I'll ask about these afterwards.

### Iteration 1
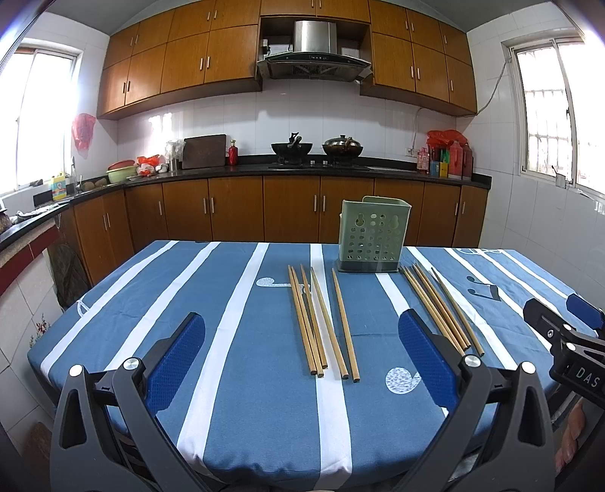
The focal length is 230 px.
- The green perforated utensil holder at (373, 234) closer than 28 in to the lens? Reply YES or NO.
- YES
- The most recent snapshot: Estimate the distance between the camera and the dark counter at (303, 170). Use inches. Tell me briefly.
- Maybe 56.9 in.
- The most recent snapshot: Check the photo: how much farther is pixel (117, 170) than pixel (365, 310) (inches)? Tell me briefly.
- by 46.4 in

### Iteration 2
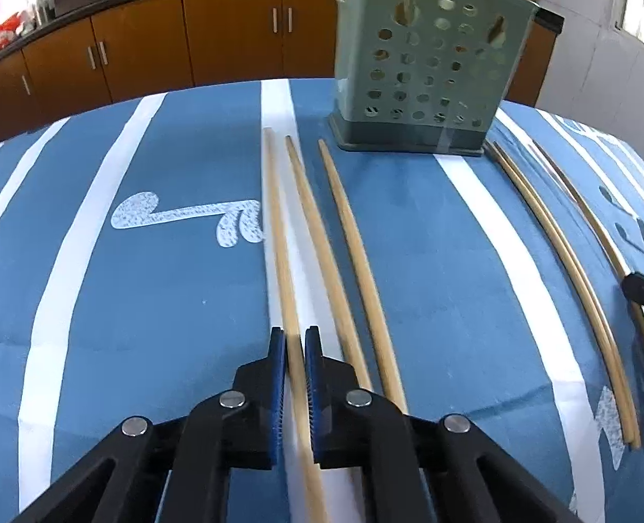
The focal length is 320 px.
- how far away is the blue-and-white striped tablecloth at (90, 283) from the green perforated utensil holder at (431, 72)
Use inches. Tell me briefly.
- roughly 9.4 in
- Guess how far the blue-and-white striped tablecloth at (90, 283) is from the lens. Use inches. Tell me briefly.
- The depth is 5.3 in.
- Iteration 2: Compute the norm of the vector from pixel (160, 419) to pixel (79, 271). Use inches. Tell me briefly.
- That's roughly 3.8 in.
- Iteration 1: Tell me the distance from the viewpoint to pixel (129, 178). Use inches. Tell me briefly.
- The camera is 62.1 in from pixel (129, 178).

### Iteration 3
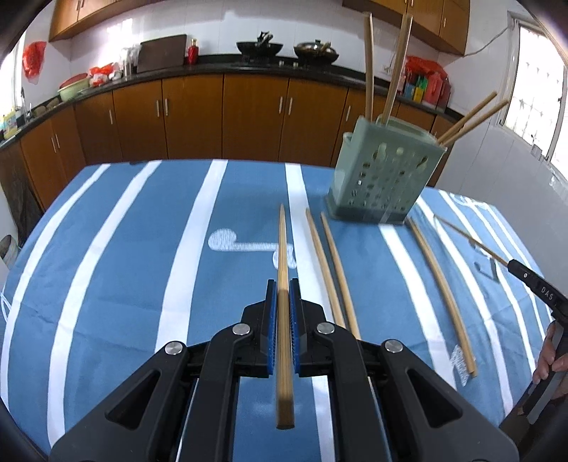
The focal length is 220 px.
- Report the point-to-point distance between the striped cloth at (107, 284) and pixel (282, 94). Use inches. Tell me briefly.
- Best guess: 50.0 in.
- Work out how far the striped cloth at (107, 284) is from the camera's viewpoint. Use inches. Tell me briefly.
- 6.6 in.

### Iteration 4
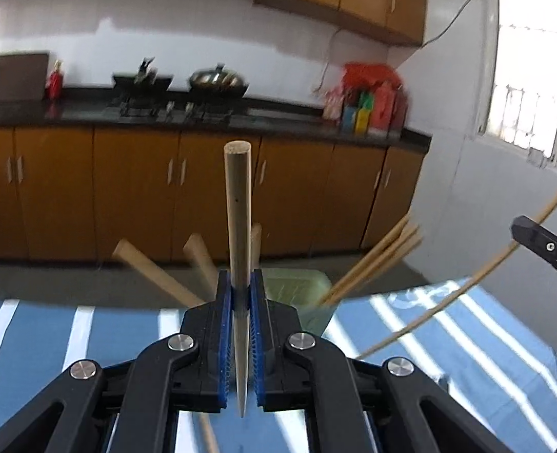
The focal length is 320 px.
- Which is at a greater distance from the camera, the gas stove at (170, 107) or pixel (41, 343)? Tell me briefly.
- That would be the gas stove at (170, 107).
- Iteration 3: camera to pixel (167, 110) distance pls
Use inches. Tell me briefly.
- Looks like 40.8 in.
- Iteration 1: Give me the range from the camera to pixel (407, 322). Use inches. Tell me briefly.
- 4.0 in from the camera.
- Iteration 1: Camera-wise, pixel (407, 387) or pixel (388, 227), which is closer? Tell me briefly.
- That would be pixel (407, 387).
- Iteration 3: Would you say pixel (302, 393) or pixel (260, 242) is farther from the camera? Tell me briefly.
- Pixel (260, 242) is the more distant one.
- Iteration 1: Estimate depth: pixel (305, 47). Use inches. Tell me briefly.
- 51.8 in, roughly.
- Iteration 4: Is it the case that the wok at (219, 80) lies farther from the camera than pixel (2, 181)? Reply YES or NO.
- YES
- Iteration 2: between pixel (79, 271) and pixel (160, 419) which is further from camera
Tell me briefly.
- pixel (79, 271)
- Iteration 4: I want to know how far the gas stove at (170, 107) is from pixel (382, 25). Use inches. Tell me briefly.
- About 53.6 in.
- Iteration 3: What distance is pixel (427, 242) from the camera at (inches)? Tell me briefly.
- Around 11.3 in.
